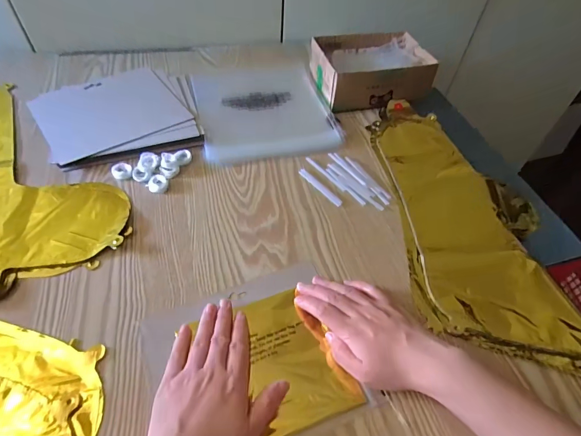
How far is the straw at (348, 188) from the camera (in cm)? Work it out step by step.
Edge pixels: (329, 167), (364, 205)
Actual size ≈ 7.1 cm
Size in the image = √((364 - 329)² + (205 - 167)²) = 52 px
Focal length ≈ 360 px
Depth = focal length × actual size / size in the image = 360 × 7.1 / 52 = 49.2 cm
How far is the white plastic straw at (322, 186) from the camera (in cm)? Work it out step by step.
Edge pixels: (299, 169), (341, 205)
Actual size ≈ 7.4 cm
Size in the image = √((341 - 299)² + (205 - 169)²) = 55 px
Depth = focal length × actual size / size in the image = 360 × 7.4 / 55 = 48.4 cm
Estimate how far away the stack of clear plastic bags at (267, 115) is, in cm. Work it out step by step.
Edge pixels: (203, 147), (342, 129)
Actual size ≈ 23.0 cm
Size in the image = √((342 - 203)² + (147 - 129)²) = 140 px
Depth = focal length × actual size / size in the image = 360 × 23.0 / 140 = 59.1 cm
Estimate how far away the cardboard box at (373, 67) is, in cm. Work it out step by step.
Edge pixels: (311, 74), (438, 66)
Actual size ≈ 22.2 cm
Size in the image = √((438 - 311)² + (74 - 66)²) = 127 px
Depth = focal length × actual size / size in the image = 360 × 22.2 / 127 = 62.9 cm
